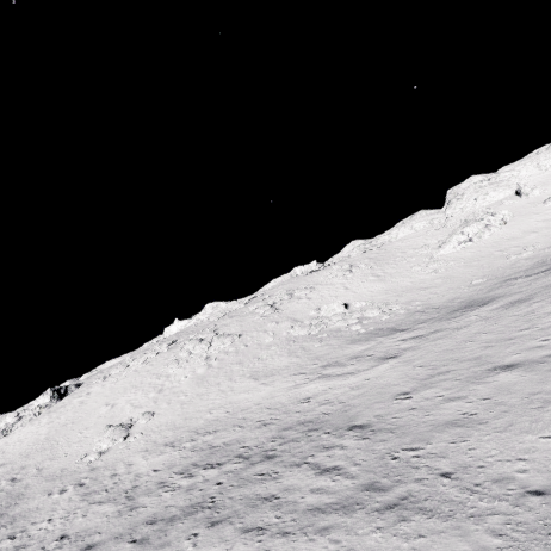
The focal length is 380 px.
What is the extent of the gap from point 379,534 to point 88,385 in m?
44.0

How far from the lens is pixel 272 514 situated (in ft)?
40.9

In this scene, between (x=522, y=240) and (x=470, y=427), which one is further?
(x=522, y=240)

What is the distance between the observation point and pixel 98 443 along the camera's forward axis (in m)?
28.4

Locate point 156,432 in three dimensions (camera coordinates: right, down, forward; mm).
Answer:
(-8136, 10622, 27750)

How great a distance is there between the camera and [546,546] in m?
7.94

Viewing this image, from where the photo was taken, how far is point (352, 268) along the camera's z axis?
2029 inches

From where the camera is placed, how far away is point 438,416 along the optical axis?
14310mm

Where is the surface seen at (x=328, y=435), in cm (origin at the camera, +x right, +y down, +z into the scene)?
(217, 643, 1631)

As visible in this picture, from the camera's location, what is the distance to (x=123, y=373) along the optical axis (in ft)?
143

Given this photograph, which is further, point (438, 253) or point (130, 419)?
point (438, 253)

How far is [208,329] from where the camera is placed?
4612cm

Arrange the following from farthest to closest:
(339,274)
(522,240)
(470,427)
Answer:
(339,274)
(522,240)
(470,427)

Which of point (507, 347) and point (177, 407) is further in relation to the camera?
point (177, 407)

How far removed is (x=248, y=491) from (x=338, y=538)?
510 cm

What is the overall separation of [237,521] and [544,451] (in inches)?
358

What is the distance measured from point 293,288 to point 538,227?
30.1 meters

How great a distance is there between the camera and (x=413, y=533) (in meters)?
9.47

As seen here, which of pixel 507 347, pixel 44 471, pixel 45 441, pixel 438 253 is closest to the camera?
pixel 507 347

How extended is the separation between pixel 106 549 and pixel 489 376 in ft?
51.5

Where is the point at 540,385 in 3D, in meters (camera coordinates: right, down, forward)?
(9.22, 3.77, 13.60)

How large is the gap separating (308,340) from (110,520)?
19987 mm

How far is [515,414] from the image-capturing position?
12546mm
